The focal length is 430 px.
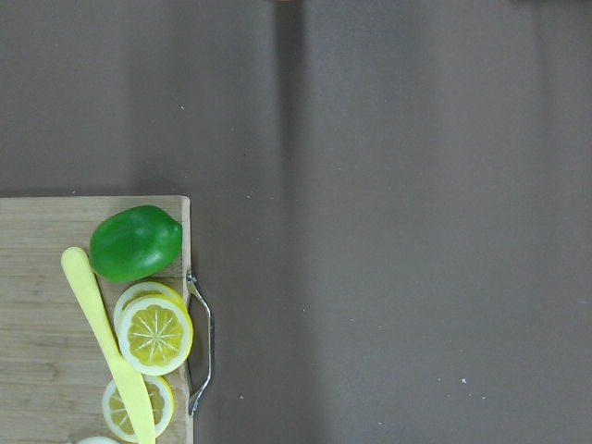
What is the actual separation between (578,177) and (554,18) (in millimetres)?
122

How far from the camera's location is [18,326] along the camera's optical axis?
1.154 ft

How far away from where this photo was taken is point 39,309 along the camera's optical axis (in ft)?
1.147

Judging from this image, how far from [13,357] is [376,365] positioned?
0.299m

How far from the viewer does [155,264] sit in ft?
0.991

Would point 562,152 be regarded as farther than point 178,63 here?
No

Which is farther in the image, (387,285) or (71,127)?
(71,127)

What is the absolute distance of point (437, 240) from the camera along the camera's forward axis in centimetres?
33.5

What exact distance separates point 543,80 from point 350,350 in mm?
257

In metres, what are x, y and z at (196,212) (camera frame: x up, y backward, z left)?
(0.007, -0.352, 0.083)

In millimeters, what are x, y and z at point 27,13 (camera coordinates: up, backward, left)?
(178, -365, 232)

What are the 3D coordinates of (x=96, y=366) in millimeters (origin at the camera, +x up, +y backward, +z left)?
(-118, -346, 162)

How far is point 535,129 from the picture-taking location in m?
0.327

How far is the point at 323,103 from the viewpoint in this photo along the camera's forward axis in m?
0.342

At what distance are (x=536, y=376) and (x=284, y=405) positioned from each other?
0.198 metres

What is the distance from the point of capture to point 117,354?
0.334 metres

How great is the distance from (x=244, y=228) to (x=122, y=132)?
131 millimetres

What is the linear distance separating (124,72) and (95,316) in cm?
20.1

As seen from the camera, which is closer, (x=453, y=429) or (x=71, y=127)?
(x=453, y=429)

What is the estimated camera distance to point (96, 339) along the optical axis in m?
0.345

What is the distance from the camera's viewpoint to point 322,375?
0.344 m
